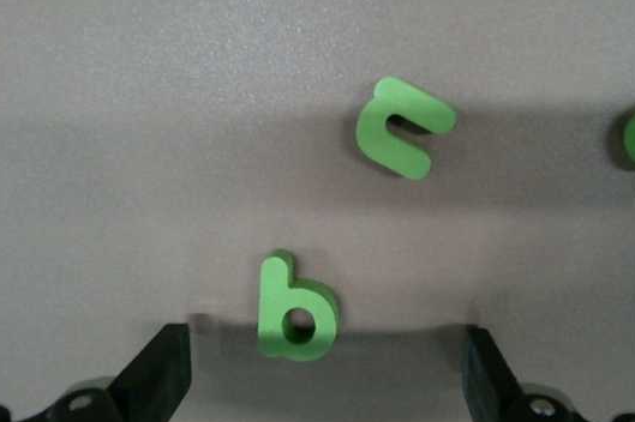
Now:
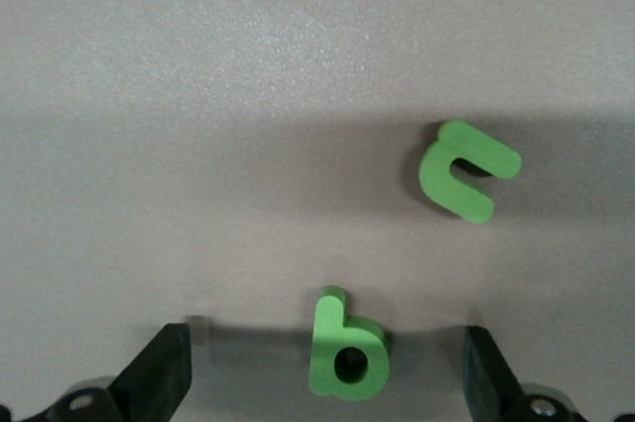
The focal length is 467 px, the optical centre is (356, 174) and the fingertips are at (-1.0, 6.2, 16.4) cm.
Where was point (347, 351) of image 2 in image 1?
[295, 313]
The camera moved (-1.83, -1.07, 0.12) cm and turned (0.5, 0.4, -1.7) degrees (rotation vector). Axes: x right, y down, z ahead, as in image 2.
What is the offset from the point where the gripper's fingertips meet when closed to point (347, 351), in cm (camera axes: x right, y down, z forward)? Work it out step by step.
In image 1: (295, 313)
Lens distortion: small
Corrected for the turn = (295, 313) rotated by (-0.5, -0.4, 1.7) degrees = (287, 316)
Parallax in x = 287 - 347 = -60 px
Pixels from centre = 287 - 356 = -69 px
Depth = (focal length · move right - pixels from centre · move ahead) / parallax = (467 · (-1.83) - (-69) · 0.12) / (-60) = (-854.61 - (-8.28)) / (-60) = -846.33 / (-60) = 14.1 cm
Right of the camera = (x - centre x) · depth / focal length = (347 - 356) · 14.1 / 467 = -0.3 cm
Down from the camera = (y - centre y) · depth / focal length = (351 - 174) · 14.1 / 467 = 5.3 cm
From the fingertips = (right, down, depth) - fingertips = (-0.3, 5.3, 14.1) - (-1.0, 6.2, 16.4) = (0.7, -0.9, -2.3) cm
Is that point where the fingertips would close? maybe
